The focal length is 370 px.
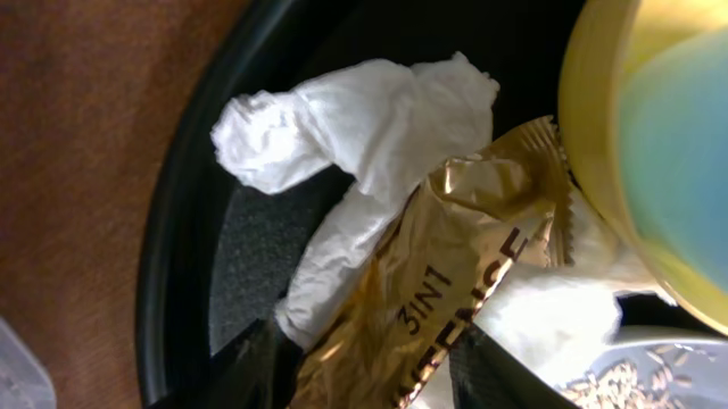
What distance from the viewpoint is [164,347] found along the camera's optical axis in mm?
119

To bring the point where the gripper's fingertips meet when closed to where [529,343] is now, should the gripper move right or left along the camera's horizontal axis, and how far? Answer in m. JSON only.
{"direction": "right", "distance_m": 0.044}

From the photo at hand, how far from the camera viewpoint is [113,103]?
4.83 inches

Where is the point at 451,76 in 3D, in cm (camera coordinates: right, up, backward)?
(2.1, 3.2, -9.1)

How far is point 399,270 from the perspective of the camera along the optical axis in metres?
0.090

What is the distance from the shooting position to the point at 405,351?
86 millimetres

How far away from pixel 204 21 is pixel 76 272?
10.5 cm

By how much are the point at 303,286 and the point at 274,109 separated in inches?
2.00

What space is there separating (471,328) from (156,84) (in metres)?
0.121

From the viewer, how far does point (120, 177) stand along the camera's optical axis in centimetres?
12.9

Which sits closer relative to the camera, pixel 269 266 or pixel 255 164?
pixel 255 164

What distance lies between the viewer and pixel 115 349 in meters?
0.147

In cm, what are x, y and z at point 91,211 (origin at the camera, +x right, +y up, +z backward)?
(-9.9, -0.2, -13.2)

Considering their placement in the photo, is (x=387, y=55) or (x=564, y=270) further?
(x=387, y=55)

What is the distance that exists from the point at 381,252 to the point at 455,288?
0.023 metres

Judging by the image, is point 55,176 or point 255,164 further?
point 55,176

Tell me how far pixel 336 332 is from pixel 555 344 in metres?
0.059

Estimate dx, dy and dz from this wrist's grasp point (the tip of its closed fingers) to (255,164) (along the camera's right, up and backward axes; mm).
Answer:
(-28, 45, -3)

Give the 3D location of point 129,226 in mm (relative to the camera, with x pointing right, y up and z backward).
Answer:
(-86, -8, -134)

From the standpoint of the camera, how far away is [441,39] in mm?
111

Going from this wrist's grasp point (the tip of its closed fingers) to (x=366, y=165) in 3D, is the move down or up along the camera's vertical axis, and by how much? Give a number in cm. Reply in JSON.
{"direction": "up", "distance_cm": 4.3}

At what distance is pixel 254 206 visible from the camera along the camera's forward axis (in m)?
0.125

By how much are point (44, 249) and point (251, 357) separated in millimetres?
115

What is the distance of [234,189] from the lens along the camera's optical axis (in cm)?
12.3

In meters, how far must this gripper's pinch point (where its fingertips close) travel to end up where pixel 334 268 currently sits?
0.019
